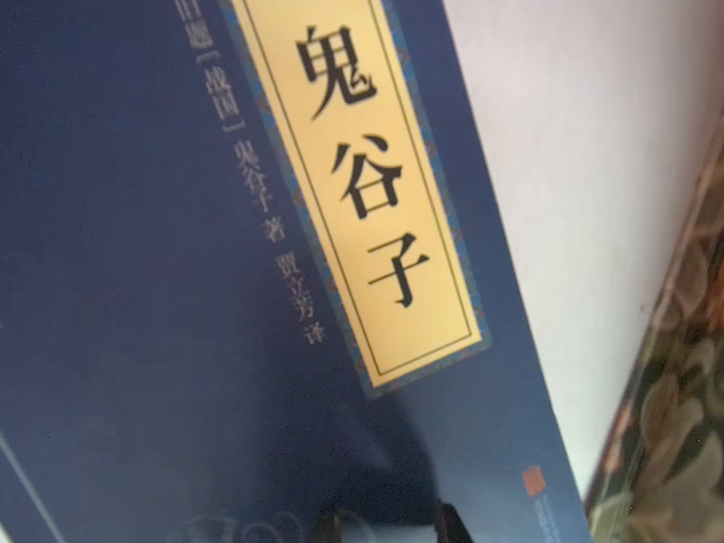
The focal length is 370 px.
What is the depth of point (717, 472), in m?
0.091
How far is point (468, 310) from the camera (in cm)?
10.2
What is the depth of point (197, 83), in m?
0.078
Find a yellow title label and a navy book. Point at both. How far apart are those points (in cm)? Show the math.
Yellow title label: pixel (319, 34), depth ≈ 8.0 cm
Navy book: pixel (185, 285), depth ≈ 8.6 cm
Offset in the image plane ≈ 5.9 cm
Depth offset = 8.6 - 8.0 = 0.6 cm
Distance = sqrt(offset in the image plane^2 + depth offset^2) = sqrt(5.9^2 + 0.6^2) = 5.9 cm
